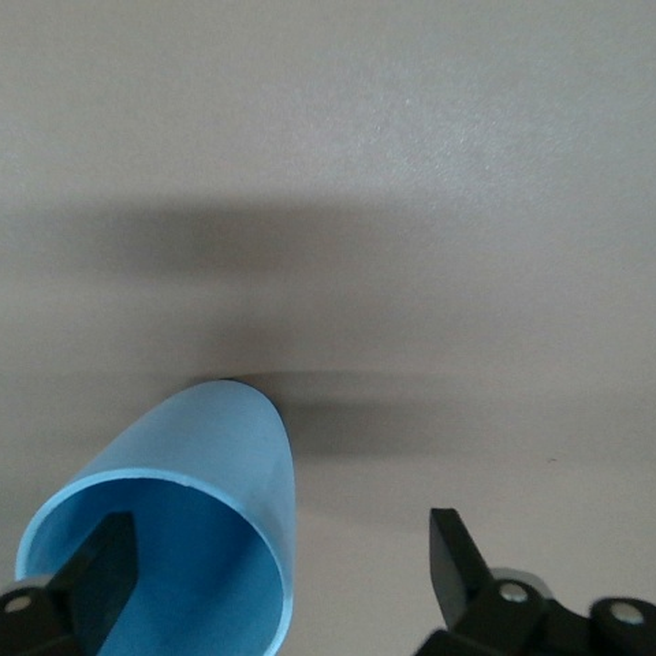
- Work out how far the gripper fingertips are from the cup at pixel (198, 465). Use centimeters. Round it.
- Approx. 4 centimetres.
